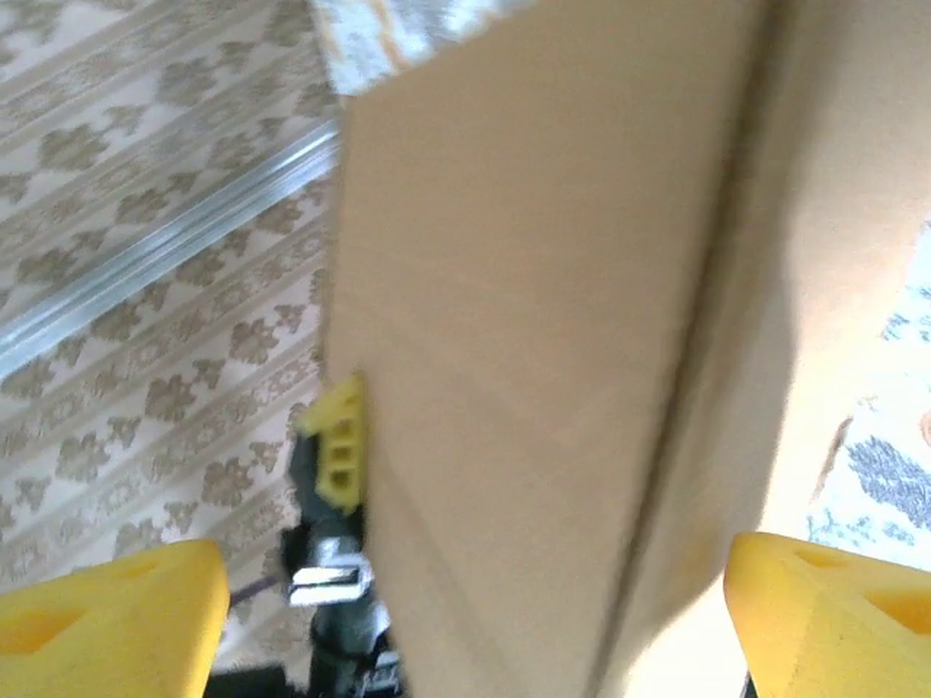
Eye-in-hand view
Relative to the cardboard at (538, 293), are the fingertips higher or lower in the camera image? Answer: lower
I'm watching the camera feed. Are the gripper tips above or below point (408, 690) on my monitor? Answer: above
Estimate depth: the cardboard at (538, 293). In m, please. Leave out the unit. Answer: 0.126
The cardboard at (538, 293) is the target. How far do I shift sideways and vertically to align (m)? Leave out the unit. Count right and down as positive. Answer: 0.014, -0.030
